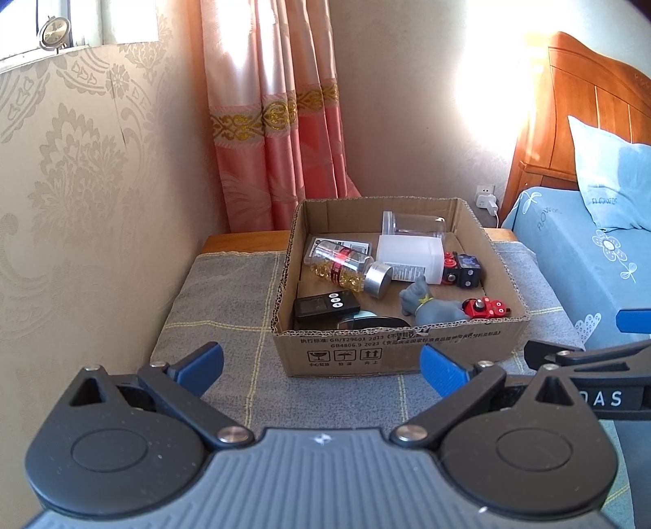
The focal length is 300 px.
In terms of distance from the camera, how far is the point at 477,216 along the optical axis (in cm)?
118.9

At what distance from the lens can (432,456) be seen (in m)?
0.051

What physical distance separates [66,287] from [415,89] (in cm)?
110.2

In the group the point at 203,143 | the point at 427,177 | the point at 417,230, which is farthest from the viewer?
the point at 427,177

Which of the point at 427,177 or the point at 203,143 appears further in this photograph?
the point at 427,177

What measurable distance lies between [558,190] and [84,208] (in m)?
1.297

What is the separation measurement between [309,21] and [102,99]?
53.2cm

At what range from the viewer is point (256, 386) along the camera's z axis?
29.7 cm

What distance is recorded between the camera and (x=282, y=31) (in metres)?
0.400

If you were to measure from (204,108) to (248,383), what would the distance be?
0.475 metres

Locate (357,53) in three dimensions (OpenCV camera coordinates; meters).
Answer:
(0.121, -0.736, 0.817)

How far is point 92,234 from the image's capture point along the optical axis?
0.807ft

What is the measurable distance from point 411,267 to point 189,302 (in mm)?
293

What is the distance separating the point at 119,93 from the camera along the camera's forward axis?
0.248 meters

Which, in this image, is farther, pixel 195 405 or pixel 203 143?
pixel 203 143

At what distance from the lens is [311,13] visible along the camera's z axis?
1.672ft

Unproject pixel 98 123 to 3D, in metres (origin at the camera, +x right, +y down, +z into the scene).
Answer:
(-0.238, -0.160, 0.228)

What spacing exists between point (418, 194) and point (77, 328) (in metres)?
1.184

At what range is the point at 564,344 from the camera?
295mm

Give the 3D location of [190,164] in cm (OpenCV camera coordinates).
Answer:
(-22.1, -18.4, 45.5)

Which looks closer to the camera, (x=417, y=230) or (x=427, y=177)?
(x=417, y=230)

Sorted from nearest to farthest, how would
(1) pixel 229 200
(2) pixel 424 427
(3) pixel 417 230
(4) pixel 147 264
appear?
(2) pixel 424 427 < (4) pixel 147 264 < (3) pixel 417 230 < (1) pixel 229 200

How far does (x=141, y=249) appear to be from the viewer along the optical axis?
1.112 feet
